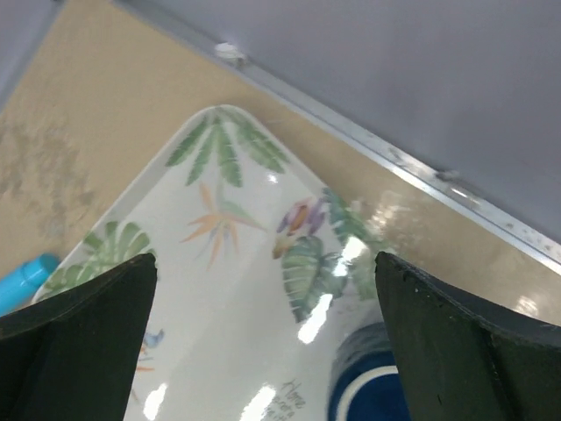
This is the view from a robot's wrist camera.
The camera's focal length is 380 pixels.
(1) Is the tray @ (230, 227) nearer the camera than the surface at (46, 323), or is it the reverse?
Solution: Pretty sure it's the surface at (46, 323).
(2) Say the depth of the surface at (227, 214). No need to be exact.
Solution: Roughly 33 centimeters.
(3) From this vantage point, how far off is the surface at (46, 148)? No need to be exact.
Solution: Its depth is about 40 centimeters.
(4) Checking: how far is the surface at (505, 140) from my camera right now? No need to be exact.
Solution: It's 27 centimeters away.
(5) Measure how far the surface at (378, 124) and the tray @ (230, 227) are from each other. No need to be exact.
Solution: About 16 centimeters apart.
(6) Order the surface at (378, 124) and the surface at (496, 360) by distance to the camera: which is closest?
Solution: The surface at (496, 360) is closer.
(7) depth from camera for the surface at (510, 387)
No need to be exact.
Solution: Estimated at 7 centimeters.
